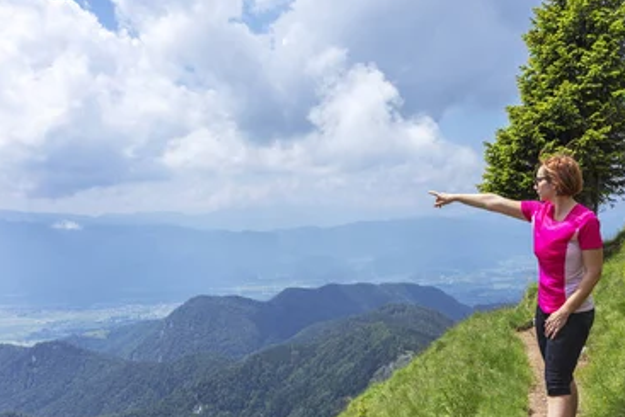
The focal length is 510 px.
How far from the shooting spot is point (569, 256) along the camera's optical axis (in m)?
4.85

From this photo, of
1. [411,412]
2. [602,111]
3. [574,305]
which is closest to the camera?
[574,305]

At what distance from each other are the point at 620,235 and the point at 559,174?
52.6 feet

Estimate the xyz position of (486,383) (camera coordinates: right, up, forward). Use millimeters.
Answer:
(3359, -3383, 9261)

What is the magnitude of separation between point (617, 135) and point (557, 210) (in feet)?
51.9

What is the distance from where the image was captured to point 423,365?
16.2 m

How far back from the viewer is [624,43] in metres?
18.2

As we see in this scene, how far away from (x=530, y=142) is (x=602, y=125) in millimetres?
2521

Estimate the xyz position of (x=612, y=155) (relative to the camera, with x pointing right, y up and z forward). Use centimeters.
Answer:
(1086, 194, 1747)

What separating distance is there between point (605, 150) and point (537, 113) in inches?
120

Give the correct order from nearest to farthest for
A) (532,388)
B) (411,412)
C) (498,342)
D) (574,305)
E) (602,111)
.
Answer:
(574,305), (532,388), (411,412), (498,342), (602,111)

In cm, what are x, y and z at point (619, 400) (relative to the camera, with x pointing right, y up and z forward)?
(374, -234, 561)

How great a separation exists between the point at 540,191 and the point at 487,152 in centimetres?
1580

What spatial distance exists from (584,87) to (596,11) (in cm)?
318

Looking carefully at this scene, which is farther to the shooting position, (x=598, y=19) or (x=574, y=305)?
(x=598, y=19)

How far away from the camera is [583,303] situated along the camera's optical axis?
15.8 feet

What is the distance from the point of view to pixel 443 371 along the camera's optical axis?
12.5 metres

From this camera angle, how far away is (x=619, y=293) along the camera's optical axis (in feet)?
35.3

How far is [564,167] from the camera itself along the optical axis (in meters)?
5.03

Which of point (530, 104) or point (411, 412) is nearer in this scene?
point (411, 412)

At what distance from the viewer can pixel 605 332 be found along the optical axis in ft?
29.5

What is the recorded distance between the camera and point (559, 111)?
17953 millimetres
